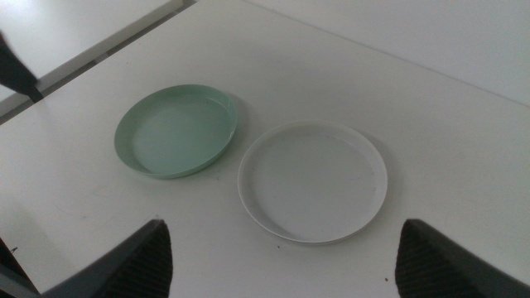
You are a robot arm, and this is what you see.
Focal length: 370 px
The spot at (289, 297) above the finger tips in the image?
No.
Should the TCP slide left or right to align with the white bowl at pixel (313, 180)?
Right.
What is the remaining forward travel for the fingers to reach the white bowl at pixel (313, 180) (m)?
0.349 m.
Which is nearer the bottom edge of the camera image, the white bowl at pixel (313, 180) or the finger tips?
The finger tips.
